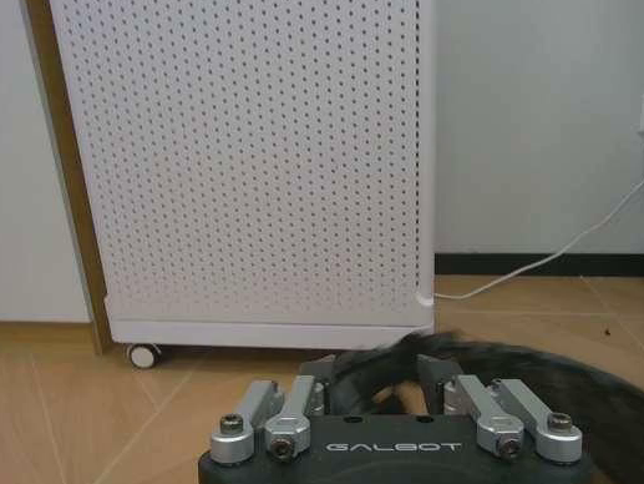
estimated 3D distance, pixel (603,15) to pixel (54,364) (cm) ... 134.8
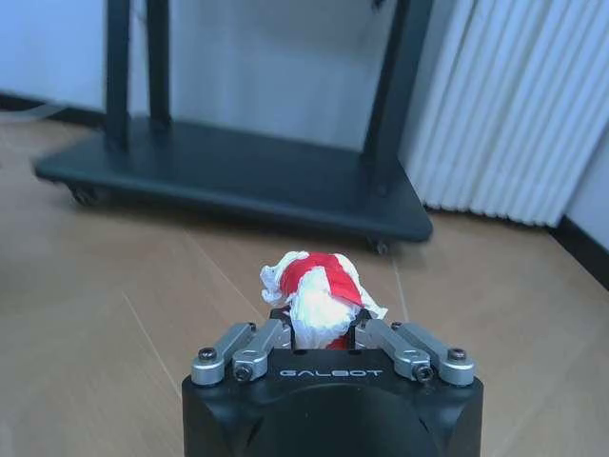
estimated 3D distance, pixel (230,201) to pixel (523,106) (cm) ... 65.1
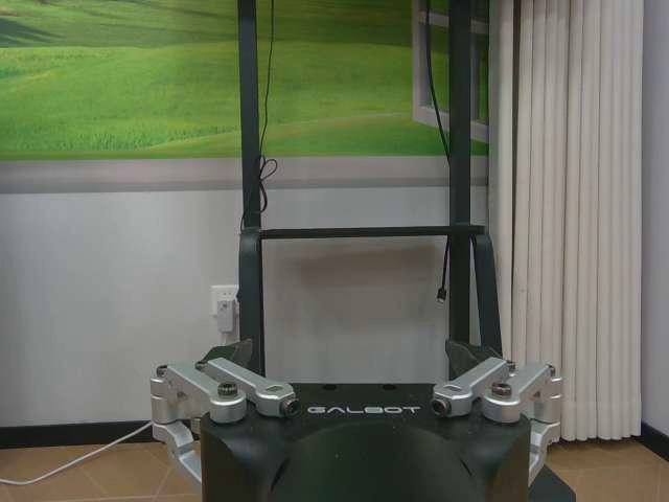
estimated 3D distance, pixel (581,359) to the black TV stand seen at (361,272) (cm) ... 61.2
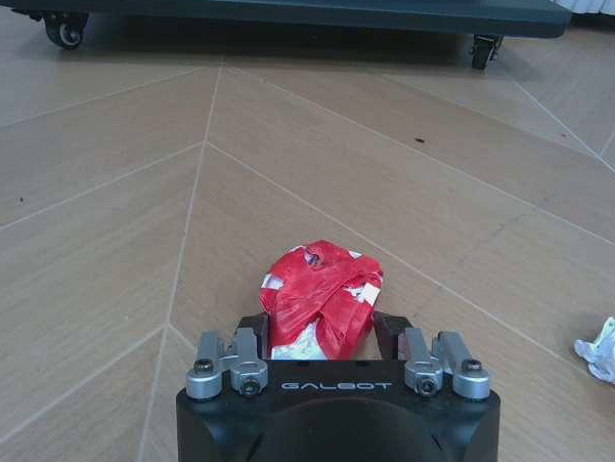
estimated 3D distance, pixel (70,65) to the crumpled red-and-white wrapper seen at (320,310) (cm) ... 46.5
